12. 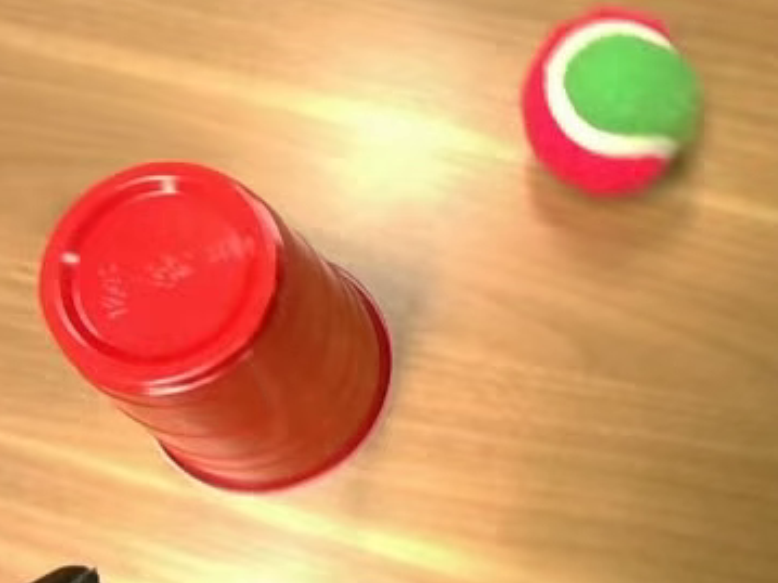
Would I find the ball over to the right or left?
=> Right.
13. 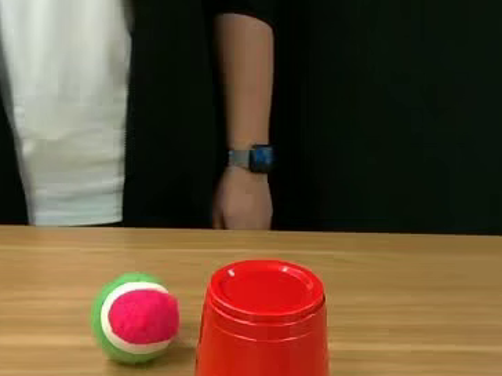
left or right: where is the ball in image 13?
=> Left.
